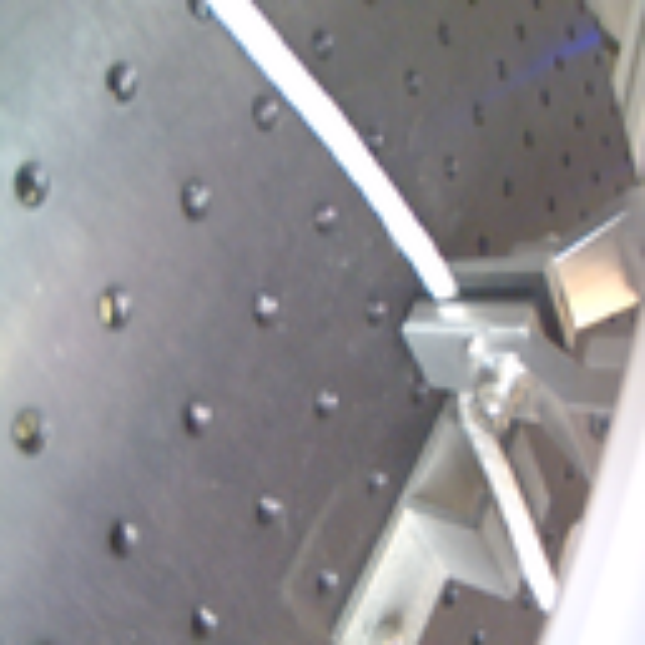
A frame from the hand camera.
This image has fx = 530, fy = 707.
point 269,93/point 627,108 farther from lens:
point 627,108
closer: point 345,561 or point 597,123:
point 345,561
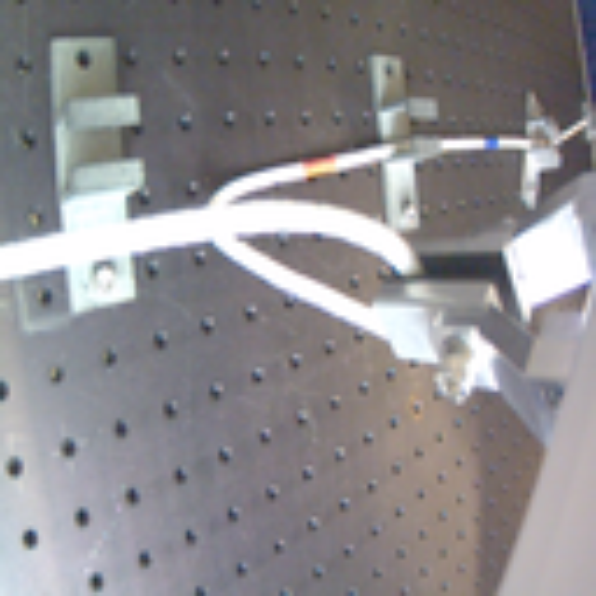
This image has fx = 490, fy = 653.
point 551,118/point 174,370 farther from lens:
point 551,118
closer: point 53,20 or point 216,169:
point 53,20
